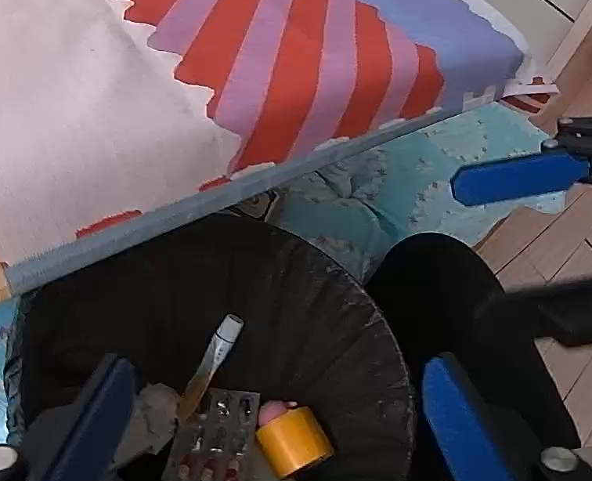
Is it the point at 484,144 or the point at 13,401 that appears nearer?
the point at 13,401

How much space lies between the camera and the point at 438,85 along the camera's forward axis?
0.298 metres

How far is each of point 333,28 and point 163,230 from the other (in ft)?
0.571

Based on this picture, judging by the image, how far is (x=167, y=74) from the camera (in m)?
0.200

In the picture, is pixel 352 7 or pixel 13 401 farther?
pixel 352 7

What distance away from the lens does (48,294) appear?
0.754ft

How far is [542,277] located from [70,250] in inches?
58.22

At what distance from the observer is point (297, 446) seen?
0.321 metres

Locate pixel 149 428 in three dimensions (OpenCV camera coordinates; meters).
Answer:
(-0.109, 0.141, 0.330)

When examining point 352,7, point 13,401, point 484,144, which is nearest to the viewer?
point 13,401

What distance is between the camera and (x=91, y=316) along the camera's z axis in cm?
26.2

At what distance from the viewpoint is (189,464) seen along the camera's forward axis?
30.7 cm

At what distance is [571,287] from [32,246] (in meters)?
0.169

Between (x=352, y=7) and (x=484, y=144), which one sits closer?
(x=352, y=7)

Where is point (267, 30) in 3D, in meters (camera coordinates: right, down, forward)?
(-0.015, -0.117, 0.250)

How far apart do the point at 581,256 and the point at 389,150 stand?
1252 mm

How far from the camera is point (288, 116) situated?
217 millimetres

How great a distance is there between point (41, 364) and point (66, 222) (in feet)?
0.374

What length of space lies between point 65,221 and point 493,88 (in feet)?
1.136

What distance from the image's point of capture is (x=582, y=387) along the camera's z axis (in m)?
1.177

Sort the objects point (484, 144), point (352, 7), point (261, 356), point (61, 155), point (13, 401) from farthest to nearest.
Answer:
point (484, 144)
point (261, 356)
point (352, 7)
point (13, 401)
point (61, 155)

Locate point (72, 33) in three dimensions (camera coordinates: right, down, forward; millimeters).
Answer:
(-107, -100, 198)

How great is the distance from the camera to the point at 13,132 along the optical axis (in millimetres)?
155
